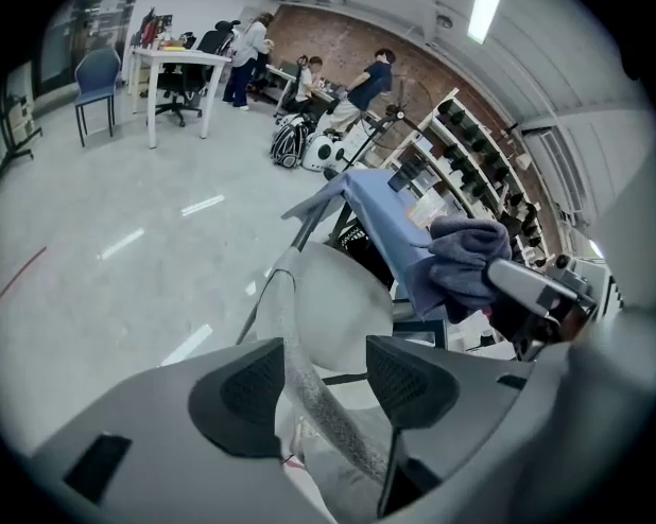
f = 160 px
Query: How far from the camera would you say point (421, 144) is?
Options: 1928 mm | 1213 mm
Result: 1928 mm
Query: Which is nearer to us in this shot, point (252, 158) or point (281, 319)?
Options: point (281, 319) | point (252, 158)
Result: point (281, 319)
Query: depth from camera for point (390, 223)
Options: 928 mm | 99 mm | 209 mm | 441 mm
Result: 441 mm
Query: Could you check if point (286, 162) is closer to the camera than 930 mm?
Options: No | Yes
Result: No
Query: Check whether the distance from the camera to point (317, 243) is below 200 mm.
Options: Yes | No
Result: No
Query: What is the depth value of point (264, 306)?
Options: 92 mm | 183 mm
Result: 183 mm
Query: Using depth, how far is point (317, 243) from point (281, 319)?
Options: 196 mm | 277 mm | 390 mm | 551 mm
Result: 390 mm
